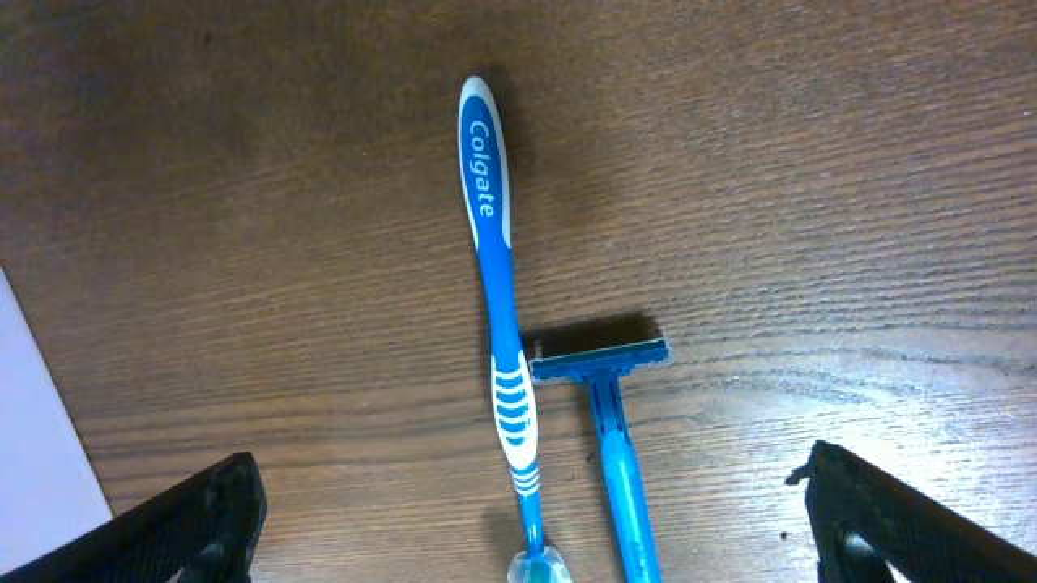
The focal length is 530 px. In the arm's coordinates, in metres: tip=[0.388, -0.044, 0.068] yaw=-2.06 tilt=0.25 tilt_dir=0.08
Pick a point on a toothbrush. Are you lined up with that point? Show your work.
Toothbrush: at (516, 413)
Spot straight below the gripper: (544, 358)
Error right in the image ≈ -0.009 m
Error up in the image ≈ -0.017 m
Image right, in the arm's axes = (cos(yaw), sin(yaw)) = (cos(-2.06), sin(-2.06)) = (-0.470, -0.883)
Image up, in the arm's axes = (-sin(yaw), cos(yaw)) = (0.883, -0.470)
Move = error right × image right + error up × image up = -0.009 × (-0.470, -0.883) + (-0.017) × (0.883, -0.470) = (-0.011, 0.016) m
New position = tip + move = (0.388, -0.044) + (-0.011, 0.016) = (0.377, -0.028) m
Distance to move = √((-0.011)² + 0.016²) = 0.019 m
Lined up (within 0.02 m)? 0.019 < 0.02, so yes
